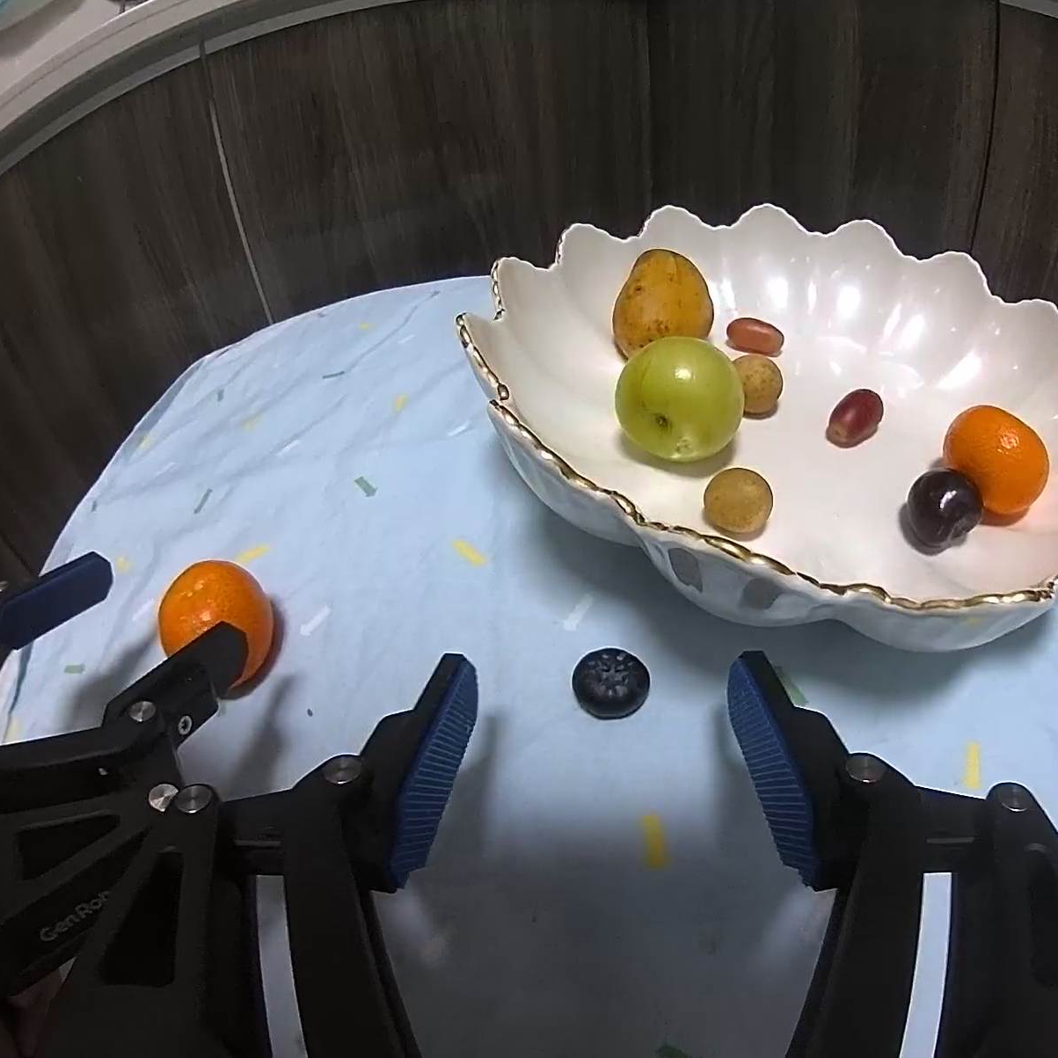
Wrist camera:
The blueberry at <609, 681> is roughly 2.2 centimetres across.
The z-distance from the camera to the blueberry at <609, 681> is 14.6 centimetres.
